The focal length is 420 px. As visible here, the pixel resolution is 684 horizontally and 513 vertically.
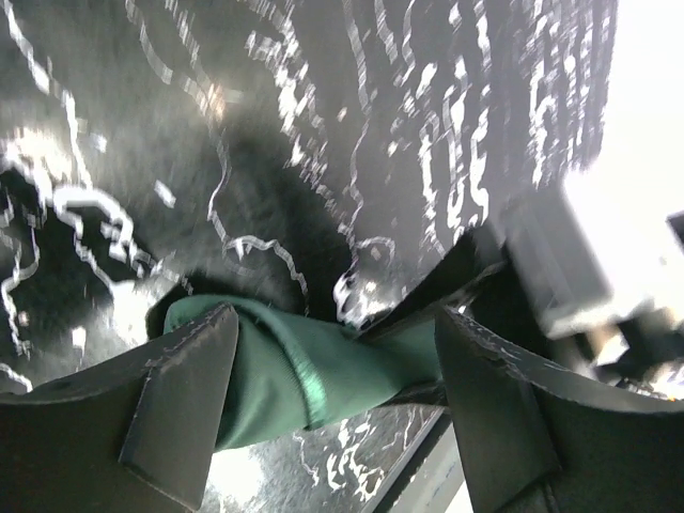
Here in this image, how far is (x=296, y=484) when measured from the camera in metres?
0.258

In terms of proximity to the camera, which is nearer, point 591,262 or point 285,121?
point 591,262

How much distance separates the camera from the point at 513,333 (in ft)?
0.575

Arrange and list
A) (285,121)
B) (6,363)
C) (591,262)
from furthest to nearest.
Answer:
1. (285,121)
2. (6,363)
3. (591,262)

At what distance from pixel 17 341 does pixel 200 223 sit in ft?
0.238

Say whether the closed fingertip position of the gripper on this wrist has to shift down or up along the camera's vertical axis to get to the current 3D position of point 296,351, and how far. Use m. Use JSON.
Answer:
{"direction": "down", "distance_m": 0.020}

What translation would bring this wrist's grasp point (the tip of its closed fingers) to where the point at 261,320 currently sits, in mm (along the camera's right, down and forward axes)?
(-33, 6, 29)

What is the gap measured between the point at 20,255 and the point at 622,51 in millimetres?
723

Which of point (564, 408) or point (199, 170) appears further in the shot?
point (199, 170)

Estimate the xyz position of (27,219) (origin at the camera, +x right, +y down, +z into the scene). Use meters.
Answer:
(-0.097, -0.013, 0.127)

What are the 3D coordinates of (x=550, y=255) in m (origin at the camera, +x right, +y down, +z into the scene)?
(0.057, -0.001, 0.114)

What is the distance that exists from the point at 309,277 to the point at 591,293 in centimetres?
14.5

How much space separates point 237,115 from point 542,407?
0.153 m

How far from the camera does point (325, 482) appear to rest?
0.282 meters

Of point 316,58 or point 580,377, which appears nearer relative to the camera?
point 580,377

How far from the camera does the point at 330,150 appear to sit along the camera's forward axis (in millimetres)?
215

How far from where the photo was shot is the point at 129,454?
72mm

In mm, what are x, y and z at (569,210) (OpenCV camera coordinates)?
(60, -13, 110)

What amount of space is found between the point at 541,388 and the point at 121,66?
15.3cm

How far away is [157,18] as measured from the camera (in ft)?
0.463

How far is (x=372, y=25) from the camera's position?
0.217 meters

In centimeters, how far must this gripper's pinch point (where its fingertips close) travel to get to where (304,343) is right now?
4.4

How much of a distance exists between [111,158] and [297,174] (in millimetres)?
84

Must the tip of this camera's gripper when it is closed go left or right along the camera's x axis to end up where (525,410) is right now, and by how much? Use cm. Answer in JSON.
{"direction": "right", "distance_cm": 3.7}

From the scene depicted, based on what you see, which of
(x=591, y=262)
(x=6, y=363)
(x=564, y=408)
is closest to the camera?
(x=564, y=408)

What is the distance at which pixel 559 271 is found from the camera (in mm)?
112

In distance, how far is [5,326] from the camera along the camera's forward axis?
12.9 centimetres
